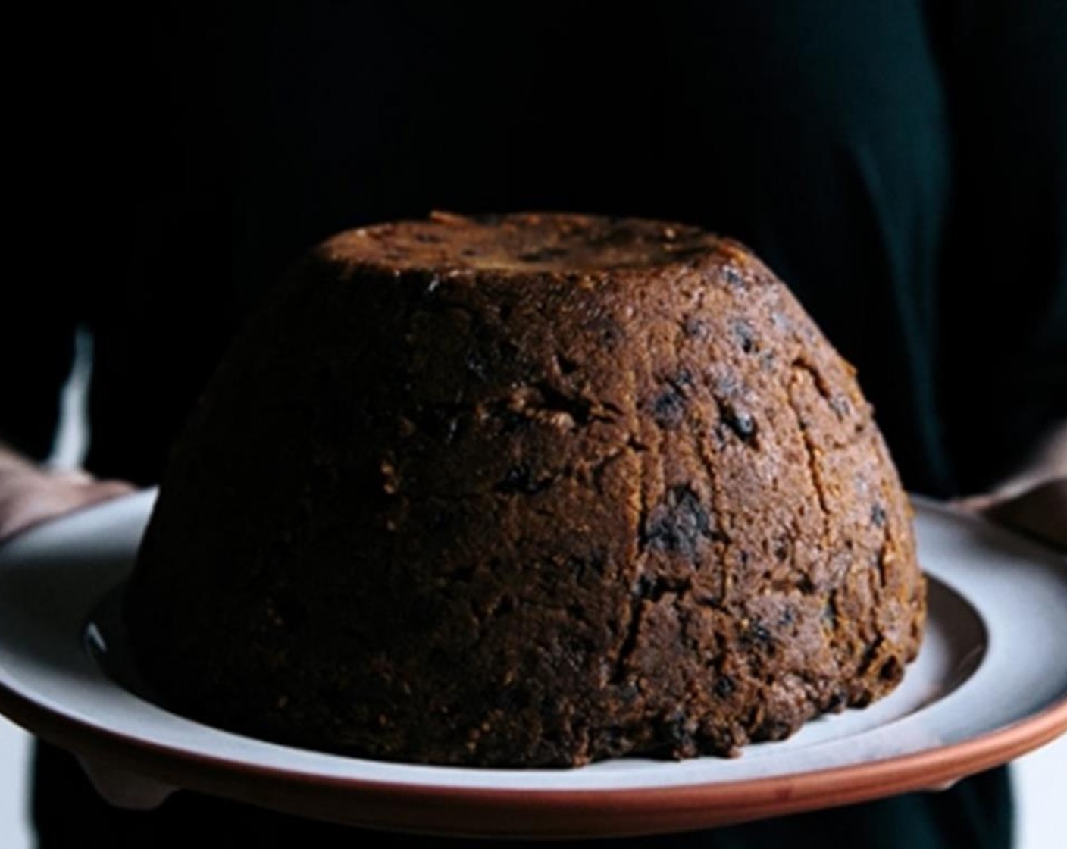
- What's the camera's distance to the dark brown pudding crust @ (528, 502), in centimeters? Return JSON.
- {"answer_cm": 65.7}
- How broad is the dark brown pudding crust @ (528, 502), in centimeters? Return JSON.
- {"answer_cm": 16.5}
